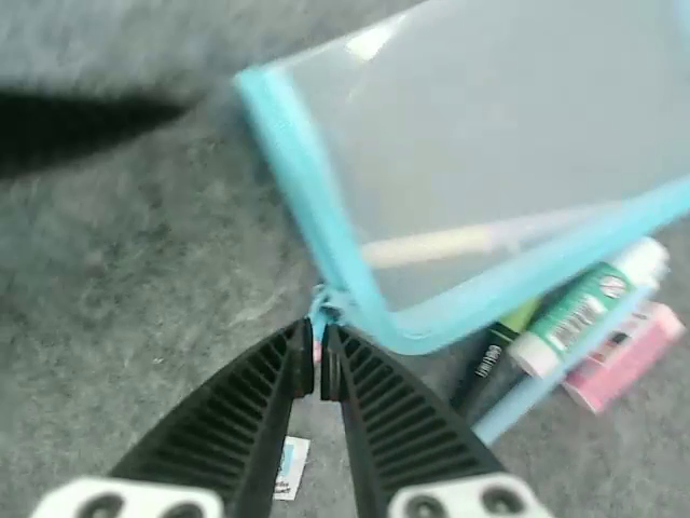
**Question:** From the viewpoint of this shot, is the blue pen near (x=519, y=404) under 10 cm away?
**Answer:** No

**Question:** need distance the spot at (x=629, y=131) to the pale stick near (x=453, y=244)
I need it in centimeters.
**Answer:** 10.3 cm

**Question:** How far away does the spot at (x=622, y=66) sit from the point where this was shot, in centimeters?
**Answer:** 22.8 cm

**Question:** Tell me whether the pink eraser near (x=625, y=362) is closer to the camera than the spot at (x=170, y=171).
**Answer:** No

